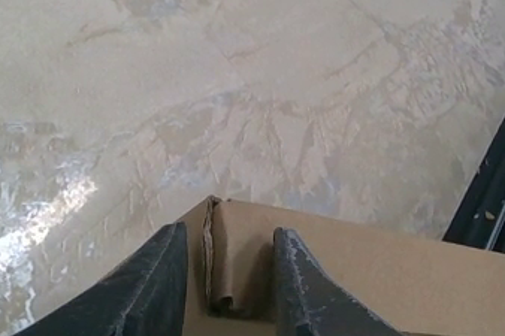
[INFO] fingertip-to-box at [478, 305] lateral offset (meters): right: 0.074
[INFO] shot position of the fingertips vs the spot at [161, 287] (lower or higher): higher
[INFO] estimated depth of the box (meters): 0.174
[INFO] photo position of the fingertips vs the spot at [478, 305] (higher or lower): higher
